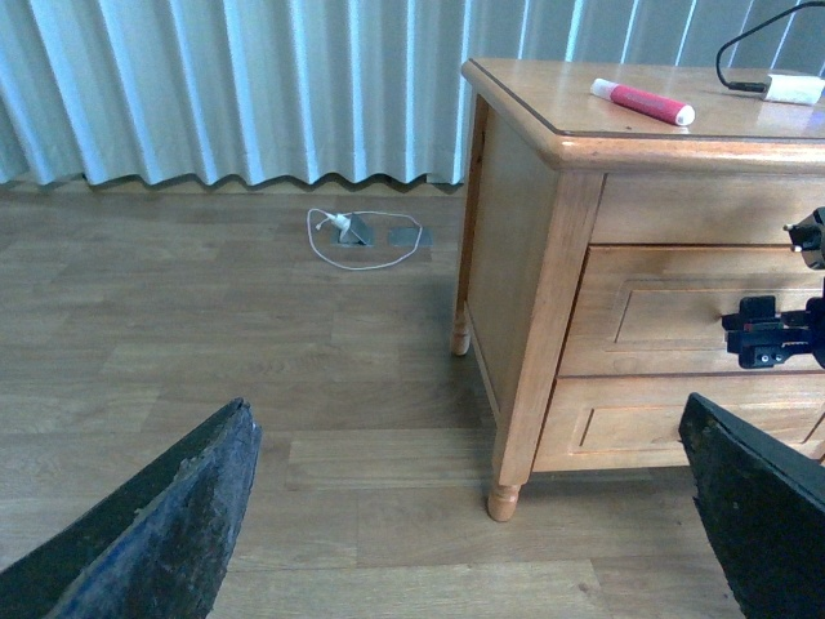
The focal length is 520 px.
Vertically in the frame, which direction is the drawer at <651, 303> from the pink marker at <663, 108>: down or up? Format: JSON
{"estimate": "down"}

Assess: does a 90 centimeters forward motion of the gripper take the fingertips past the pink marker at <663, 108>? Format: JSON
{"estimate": true}

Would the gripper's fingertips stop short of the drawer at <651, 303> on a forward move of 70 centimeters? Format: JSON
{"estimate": false}

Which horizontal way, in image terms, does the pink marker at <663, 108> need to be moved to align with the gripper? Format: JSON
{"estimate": "left"}

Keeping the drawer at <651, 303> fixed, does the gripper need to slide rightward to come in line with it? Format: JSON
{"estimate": true}

